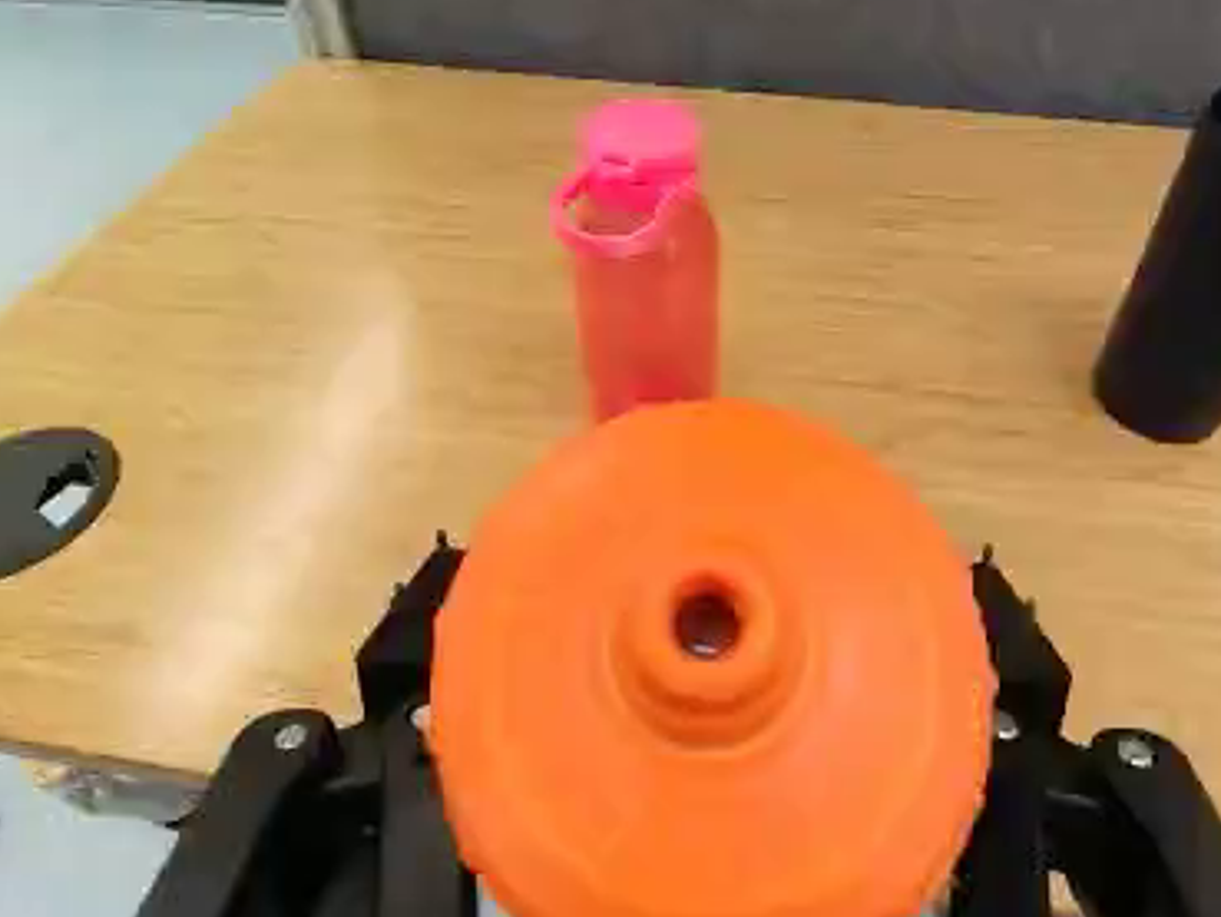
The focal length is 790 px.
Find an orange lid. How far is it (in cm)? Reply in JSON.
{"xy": [716, 683], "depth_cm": 7.8}
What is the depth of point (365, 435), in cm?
41.9
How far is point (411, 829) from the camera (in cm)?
10.4
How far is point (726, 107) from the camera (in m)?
0.692
